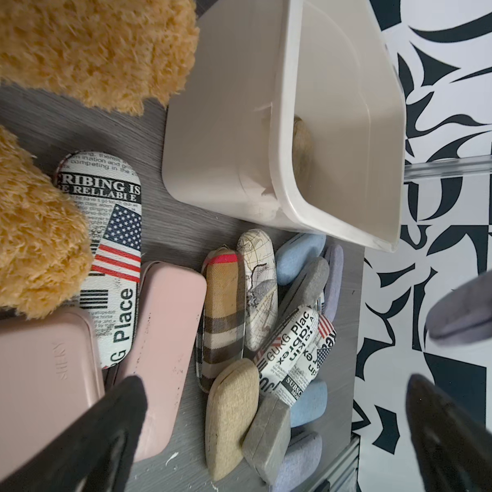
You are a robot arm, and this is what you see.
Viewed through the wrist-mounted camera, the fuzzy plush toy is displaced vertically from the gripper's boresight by 0.10m up.
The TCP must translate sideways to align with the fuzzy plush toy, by 0.07m to the left.
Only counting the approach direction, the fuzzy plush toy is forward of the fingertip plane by 0.08m.
